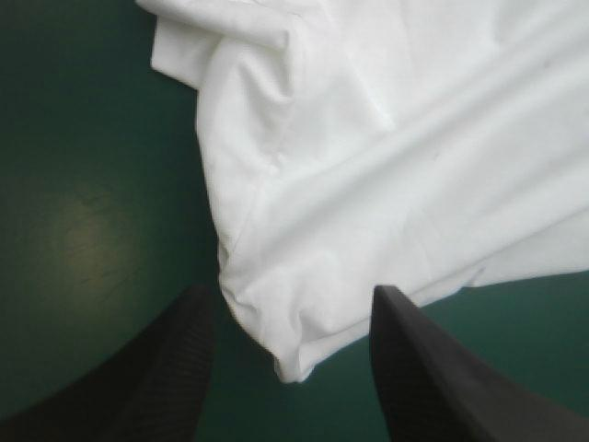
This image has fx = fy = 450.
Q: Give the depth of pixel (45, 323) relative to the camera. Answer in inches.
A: 10.4 in
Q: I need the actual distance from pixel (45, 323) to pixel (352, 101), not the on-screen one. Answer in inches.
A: 8.4 in
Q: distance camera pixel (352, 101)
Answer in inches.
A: 9.6 in
